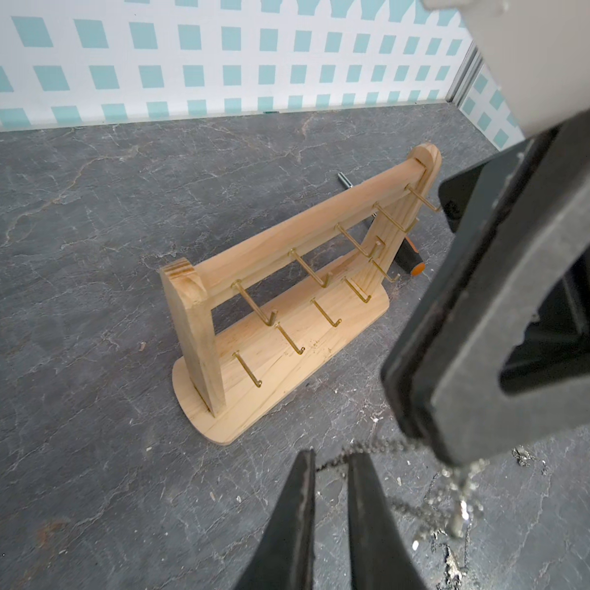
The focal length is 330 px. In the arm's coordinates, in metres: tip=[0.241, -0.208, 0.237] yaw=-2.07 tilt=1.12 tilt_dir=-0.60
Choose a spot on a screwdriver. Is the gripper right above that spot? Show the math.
Screwdriver: pixel (411, 260)
Going straight down, the gripper lands at: (331, 472)
Error right in the image ≈ 0.150 m
Error up in the image ≈ 0.266 m
Image right, in the arm's axes = (cos(yaw), sin(yaw)) = (cos(-2.07), sin(-2.07)) = (-0.479, -0.878)
Image up, in the arm's axes = (-sin(yaw), cos(yaw)) = (0.878, -0.479)
Move = error right * image right + error up * image up = 0.150 * (-0.479, -0.878) + 0.266 * (0.878, -0.479) = (0.162, -0.259) m
Goal = tip + move = (0.241, -0.208) + (0.162, -0.259) = (0.403, -0.467) m
Length of the move = sqrt(0.162^2 + (-0.259)^2) = 0.305 m
Lined up (within 0.02 m)? 0.305 >= 0.02, so no
